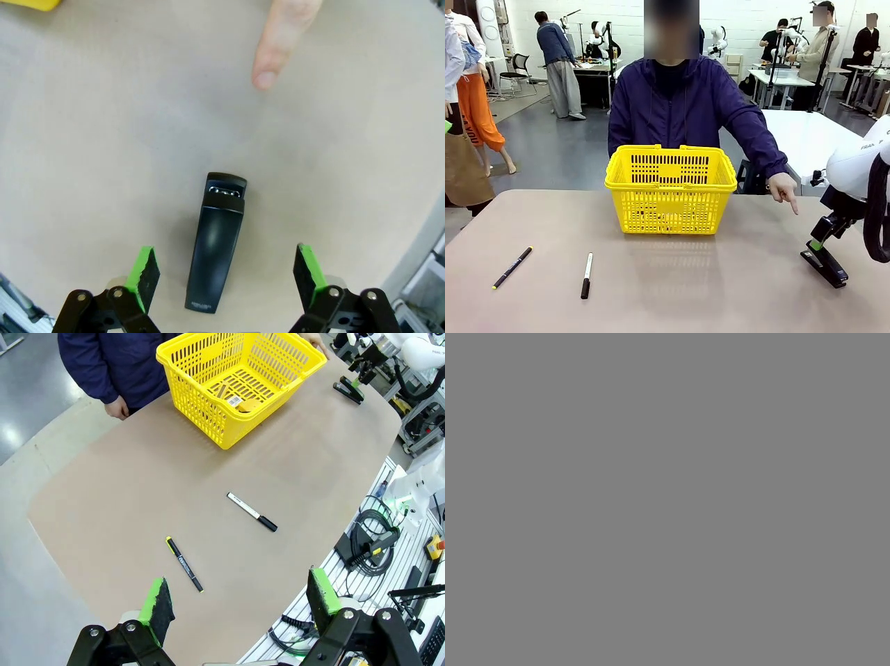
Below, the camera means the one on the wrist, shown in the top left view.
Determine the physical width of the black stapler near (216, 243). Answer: 2.7 centimetres
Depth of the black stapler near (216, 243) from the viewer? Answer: 16.3 centimetres
